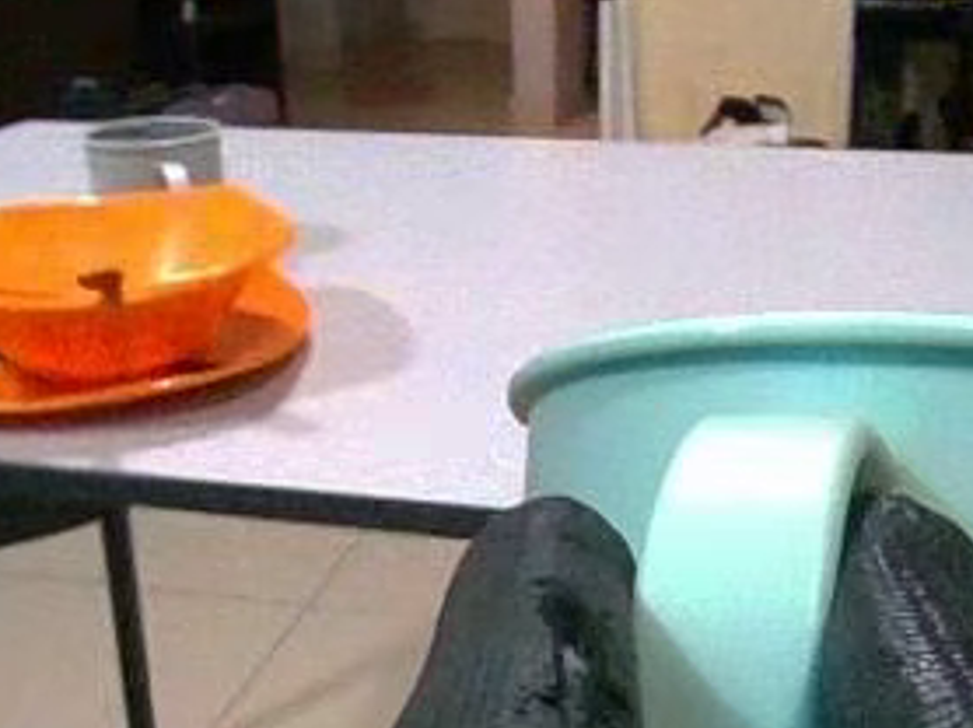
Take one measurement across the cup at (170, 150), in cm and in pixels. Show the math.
True size ≈ 7.2 cm
Edges: (90, 159), (222, 145)
Apparent size = √((222 − 90)² + (159 − 145)²) = 133 px
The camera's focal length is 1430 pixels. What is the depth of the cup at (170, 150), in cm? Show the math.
Depth = focal length × true size ÷ apparent size = 1430 × 7.2 ÷ 133 = 77.4 cm
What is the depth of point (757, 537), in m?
0.083
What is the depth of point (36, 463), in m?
0.557
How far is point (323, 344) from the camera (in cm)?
67.6
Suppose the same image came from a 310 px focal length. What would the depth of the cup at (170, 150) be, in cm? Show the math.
Depth = focal length × true size ÷ apparent size = 310 × 7.2 ÷ 133 = 16.8 cm
